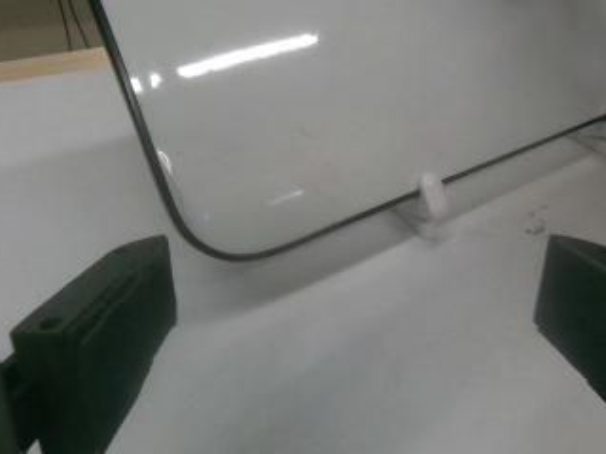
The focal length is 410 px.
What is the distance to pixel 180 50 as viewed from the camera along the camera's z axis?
6.20 inches

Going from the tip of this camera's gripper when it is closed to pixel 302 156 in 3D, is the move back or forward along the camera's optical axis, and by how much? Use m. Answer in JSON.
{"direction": "forward", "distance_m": 0.065}

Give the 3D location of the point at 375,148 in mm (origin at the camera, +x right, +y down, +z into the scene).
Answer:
(34, -37, 193)

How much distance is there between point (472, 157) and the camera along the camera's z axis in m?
0.218

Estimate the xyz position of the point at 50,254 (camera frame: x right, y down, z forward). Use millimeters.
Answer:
(-123, 13, 203)

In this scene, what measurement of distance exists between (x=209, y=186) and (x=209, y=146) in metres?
0.016

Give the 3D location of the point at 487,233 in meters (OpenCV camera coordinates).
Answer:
(0.102, 0.004, 0.223)

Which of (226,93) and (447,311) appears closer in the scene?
(226,93)

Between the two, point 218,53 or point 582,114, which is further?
point 582,114

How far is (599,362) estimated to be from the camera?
2.99 inches

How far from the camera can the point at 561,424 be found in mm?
153

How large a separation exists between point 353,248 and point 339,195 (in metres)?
0.037

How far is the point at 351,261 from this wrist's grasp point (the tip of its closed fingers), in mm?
93

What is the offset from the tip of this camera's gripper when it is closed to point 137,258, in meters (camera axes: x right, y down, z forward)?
(-0.045, -0.001, -0.032)

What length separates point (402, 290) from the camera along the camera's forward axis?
0.195 meters

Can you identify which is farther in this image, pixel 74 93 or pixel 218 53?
pixel 74 93

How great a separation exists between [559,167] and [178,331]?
25.7 centimetres

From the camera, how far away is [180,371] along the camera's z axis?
164 mm

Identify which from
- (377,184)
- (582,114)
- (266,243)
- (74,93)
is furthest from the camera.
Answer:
(74,93)

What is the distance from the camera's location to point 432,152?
0.679ft

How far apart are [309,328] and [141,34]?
0.134 m

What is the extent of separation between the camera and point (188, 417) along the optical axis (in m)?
0.152

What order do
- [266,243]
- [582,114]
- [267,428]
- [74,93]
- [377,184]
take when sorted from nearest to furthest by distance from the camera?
[267,428] < [266,243] < [377,184] < [582,114] < [74,93]

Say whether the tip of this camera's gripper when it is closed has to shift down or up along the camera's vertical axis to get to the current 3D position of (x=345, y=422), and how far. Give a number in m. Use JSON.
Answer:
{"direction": "down", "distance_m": 0.065}

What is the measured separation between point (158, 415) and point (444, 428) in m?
0.106

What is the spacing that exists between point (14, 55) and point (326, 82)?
1.253 m

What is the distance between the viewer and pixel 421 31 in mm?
202
